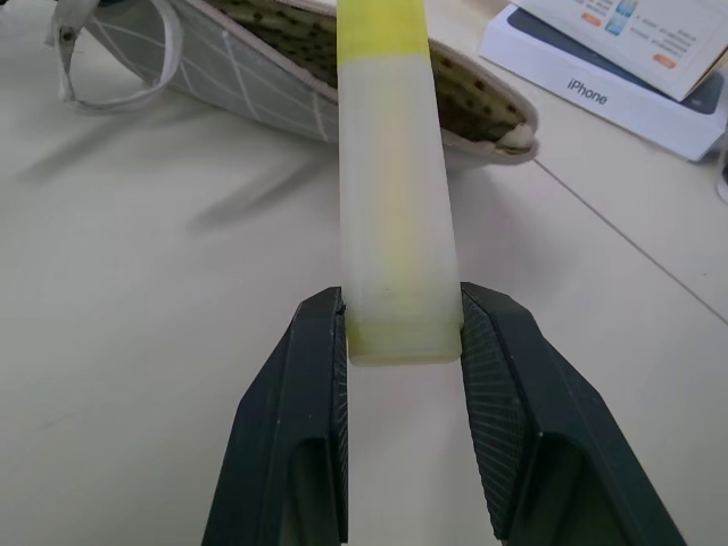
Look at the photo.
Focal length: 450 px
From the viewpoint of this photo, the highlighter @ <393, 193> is 0.095 meters away.
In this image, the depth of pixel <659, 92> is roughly 0.306 meters.
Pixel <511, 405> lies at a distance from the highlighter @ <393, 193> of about 0.050 meters.
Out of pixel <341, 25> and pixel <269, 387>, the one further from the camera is pixel <341, 25>.
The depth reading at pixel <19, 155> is 0.211 meters.
